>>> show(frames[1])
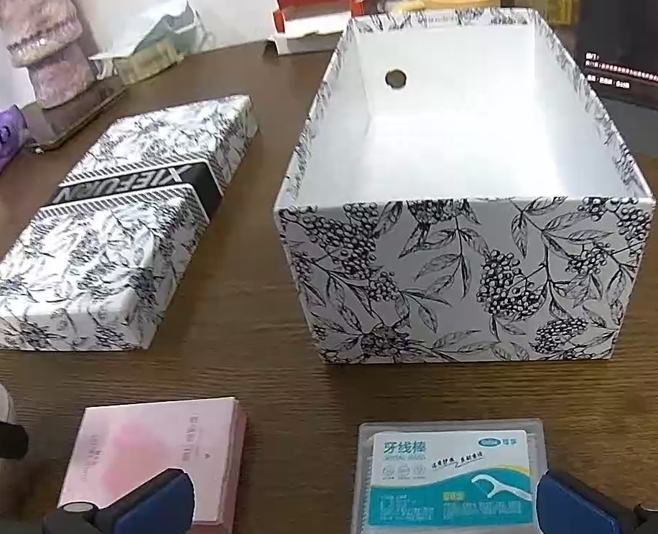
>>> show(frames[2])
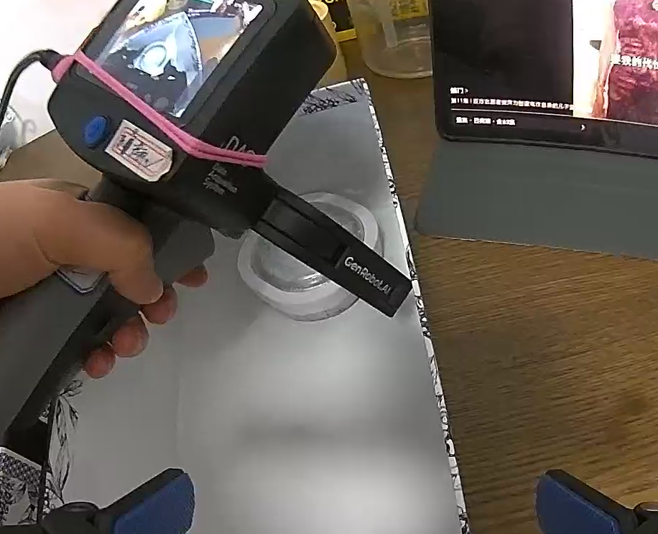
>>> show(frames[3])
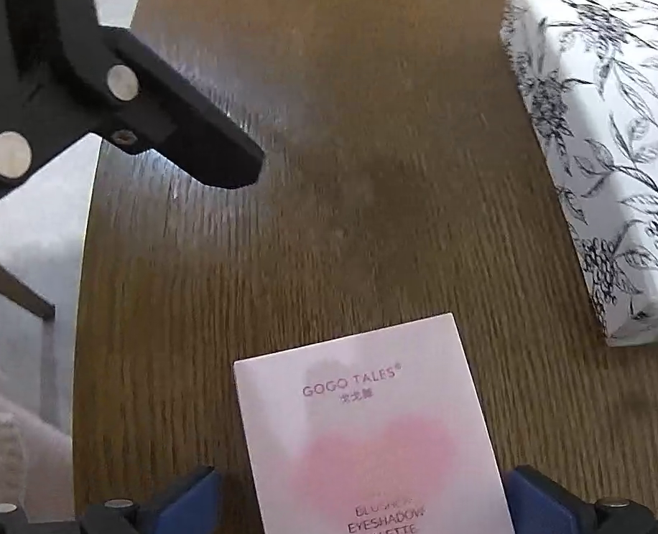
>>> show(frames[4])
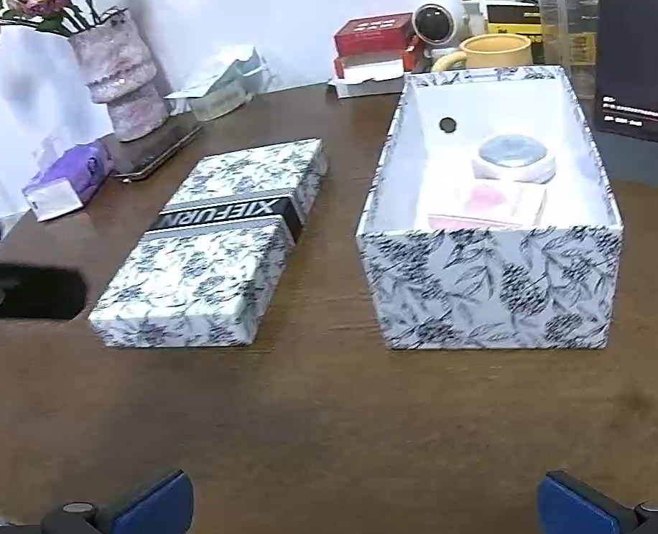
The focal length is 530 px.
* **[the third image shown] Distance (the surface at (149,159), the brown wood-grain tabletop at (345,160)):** 8.2 cm
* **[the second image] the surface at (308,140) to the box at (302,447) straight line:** 17.1 cm
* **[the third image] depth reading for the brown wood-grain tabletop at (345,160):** 20.4 cm
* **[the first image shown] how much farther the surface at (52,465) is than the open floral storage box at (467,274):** 4.3 cm
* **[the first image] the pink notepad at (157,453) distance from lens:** 23.6 cm
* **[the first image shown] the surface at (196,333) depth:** 31.7 cm
